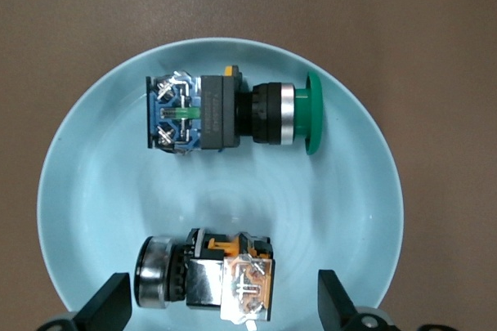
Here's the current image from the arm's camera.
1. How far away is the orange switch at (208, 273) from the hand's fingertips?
Something like 0.017m.
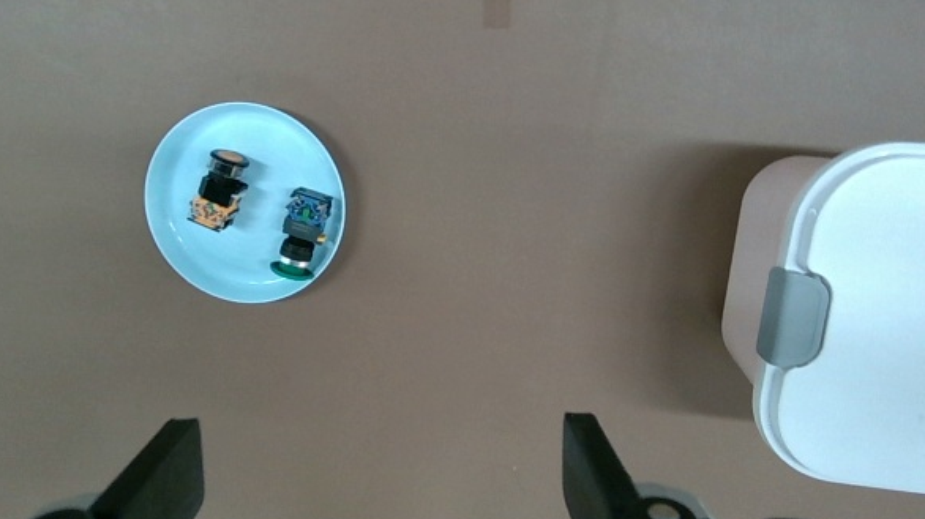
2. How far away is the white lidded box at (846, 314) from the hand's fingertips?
Something like 0.361m.
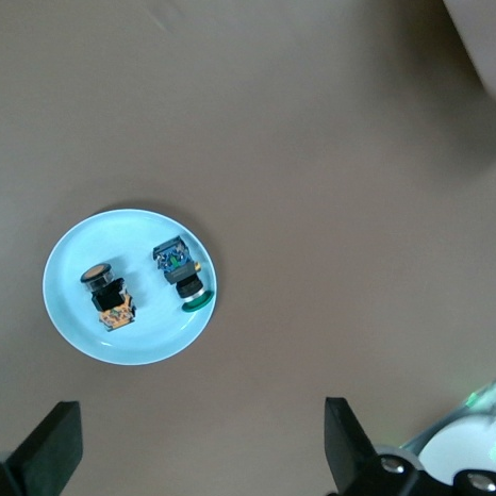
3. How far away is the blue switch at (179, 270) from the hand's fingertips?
Something like 0.278m.
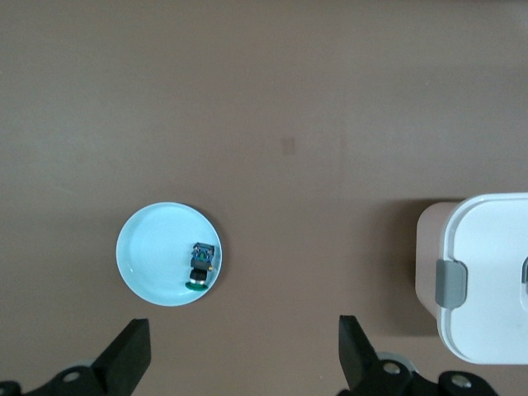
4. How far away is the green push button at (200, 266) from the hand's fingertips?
Something like 0.397m.
